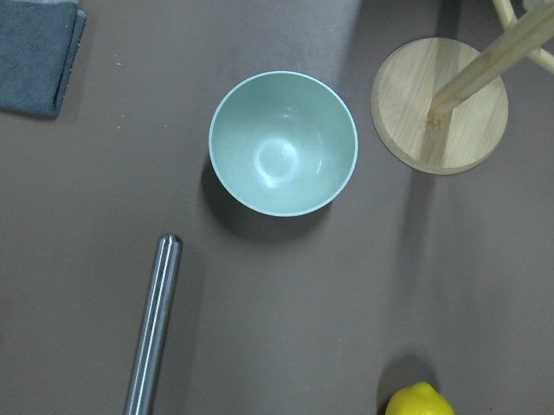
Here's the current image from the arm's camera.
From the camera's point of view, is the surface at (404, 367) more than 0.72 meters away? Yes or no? No.
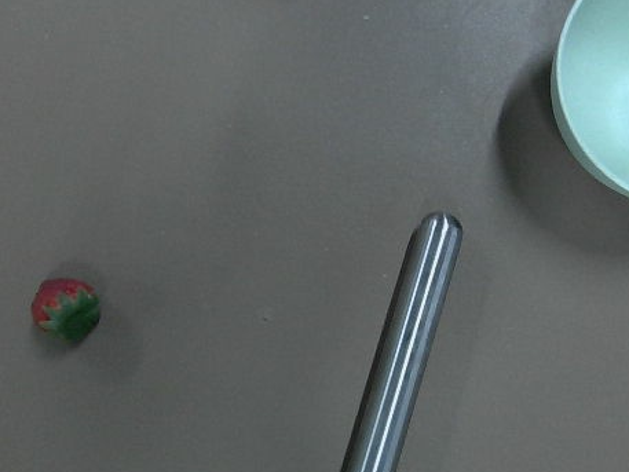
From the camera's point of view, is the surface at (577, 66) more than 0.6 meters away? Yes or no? No.
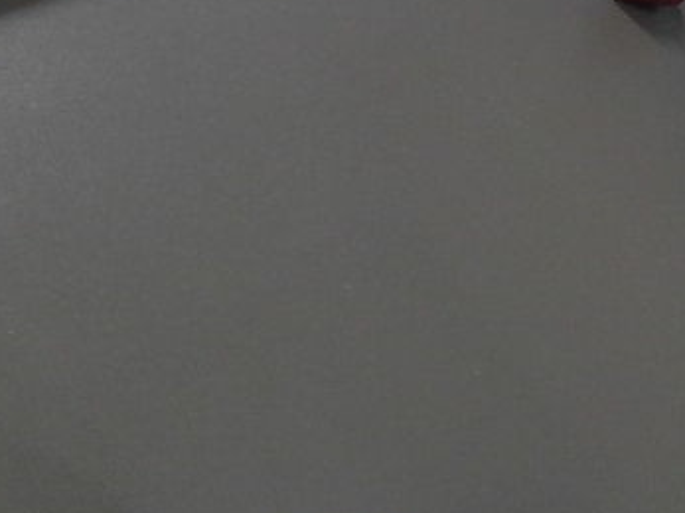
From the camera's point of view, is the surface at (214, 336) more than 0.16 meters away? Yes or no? Yes.
